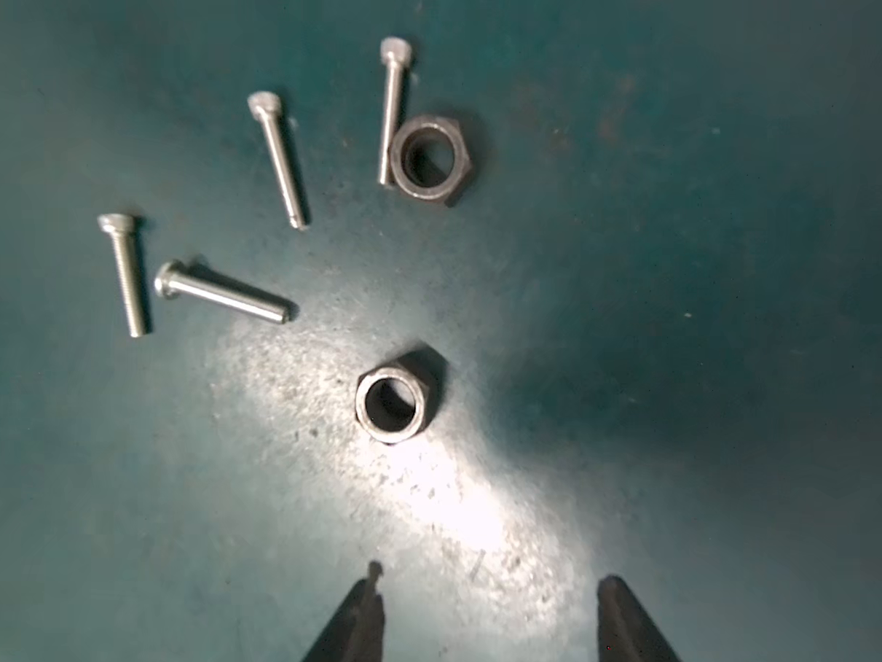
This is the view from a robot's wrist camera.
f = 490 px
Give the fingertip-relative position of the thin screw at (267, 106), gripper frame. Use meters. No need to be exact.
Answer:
Go 0.06 m to the left, 0.08 m up and 0.09 m forward.
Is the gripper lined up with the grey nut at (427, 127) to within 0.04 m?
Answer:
nope
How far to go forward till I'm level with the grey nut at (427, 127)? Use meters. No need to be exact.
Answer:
I'd say 0.08 m.
